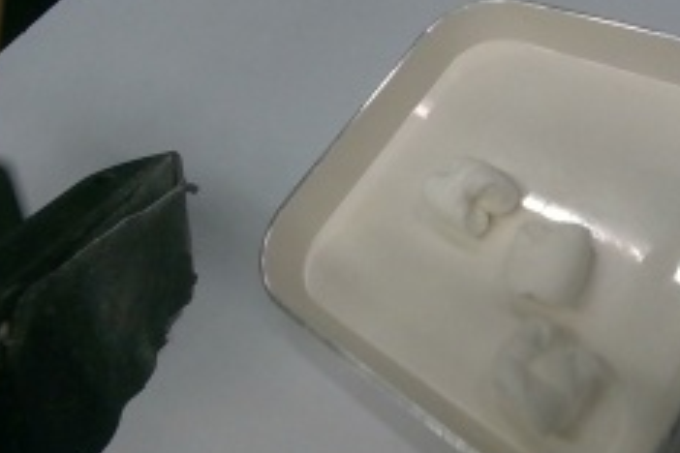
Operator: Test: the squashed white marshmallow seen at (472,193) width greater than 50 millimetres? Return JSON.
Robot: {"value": false}
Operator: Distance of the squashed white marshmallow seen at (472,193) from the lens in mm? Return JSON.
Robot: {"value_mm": 221}
